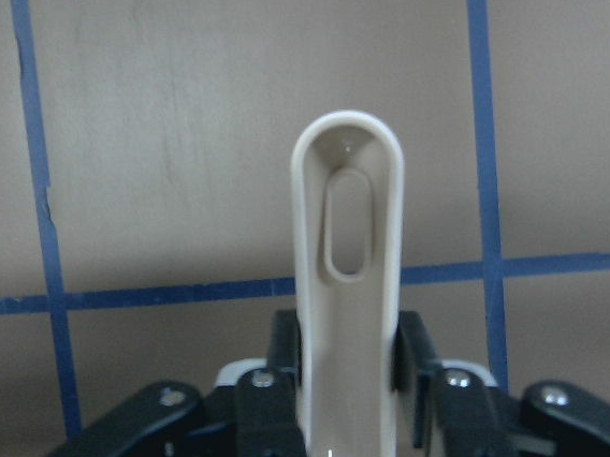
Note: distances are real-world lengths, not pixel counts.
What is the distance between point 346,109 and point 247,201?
7.4cm

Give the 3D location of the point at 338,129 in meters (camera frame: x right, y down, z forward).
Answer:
(0.010, -0.029, 0.144)

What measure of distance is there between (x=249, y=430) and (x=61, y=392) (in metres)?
0.24

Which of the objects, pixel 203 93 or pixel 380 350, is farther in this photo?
pixel 203 93

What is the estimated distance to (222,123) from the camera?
0.28 m

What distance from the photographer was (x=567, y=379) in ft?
0.89

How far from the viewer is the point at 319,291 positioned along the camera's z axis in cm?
16.2

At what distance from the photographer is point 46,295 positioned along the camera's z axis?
28.4 cm

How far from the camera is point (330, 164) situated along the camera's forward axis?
163mm

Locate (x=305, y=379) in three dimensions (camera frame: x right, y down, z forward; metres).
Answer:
(0.000, 0.043, 0.142)

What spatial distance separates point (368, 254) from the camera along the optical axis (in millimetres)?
160

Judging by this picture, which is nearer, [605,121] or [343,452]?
[343,452]

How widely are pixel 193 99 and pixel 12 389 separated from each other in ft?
0.64

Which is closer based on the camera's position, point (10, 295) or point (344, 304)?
point (344, 304)

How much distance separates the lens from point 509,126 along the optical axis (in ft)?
0.88

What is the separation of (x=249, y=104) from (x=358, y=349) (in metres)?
0.16

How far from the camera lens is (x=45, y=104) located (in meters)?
0.28

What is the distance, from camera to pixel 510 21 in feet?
0.87

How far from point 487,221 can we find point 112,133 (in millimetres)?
213

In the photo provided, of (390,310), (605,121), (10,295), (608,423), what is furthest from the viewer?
(10,295)

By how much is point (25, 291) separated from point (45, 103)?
10.8 centimetres

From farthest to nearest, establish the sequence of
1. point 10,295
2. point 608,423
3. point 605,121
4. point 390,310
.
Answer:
point 10,295
point 605,121
point 390,310
point 608,423

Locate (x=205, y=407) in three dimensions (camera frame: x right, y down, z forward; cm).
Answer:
(-2.1, 3.7, 10.4)
